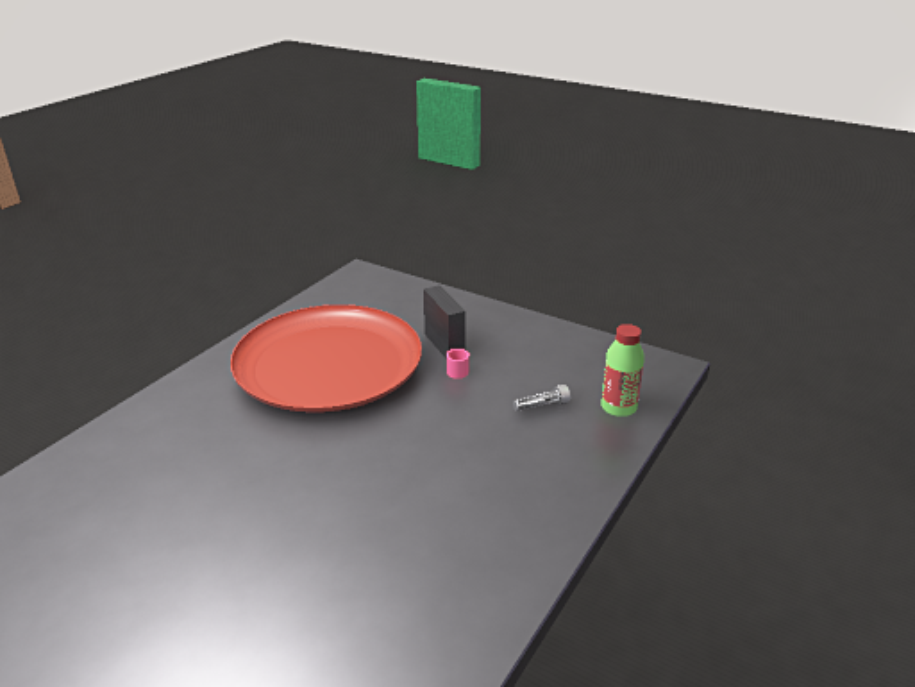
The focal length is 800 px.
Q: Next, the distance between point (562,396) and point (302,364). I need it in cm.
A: 37.2 cm.
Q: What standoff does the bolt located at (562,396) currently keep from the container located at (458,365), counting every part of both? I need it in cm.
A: 9.9 cm.
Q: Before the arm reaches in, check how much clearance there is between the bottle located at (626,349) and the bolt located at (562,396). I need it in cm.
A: 4.2 cm.
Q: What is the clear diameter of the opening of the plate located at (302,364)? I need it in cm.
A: 26.4 cm.
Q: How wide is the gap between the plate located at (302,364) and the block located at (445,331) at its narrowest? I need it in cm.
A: 2.6 cm.
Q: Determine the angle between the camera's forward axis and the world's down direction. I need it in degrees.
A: 58°.
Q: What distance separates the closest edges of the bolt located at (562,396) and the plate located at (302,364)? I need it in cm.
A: 14.5 cm.
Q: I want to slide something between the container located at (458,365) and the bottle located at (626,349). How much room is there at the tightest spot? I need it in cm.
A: 19.0 cm.
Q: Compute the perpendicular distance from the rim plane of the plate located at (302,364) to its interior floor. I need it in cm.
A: 2.1 cm.
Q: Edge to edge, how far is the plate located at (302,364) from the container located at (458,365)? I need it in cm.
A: 3.6 cm.
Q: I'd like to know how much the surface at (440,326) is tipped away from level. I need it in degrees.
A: 90°.
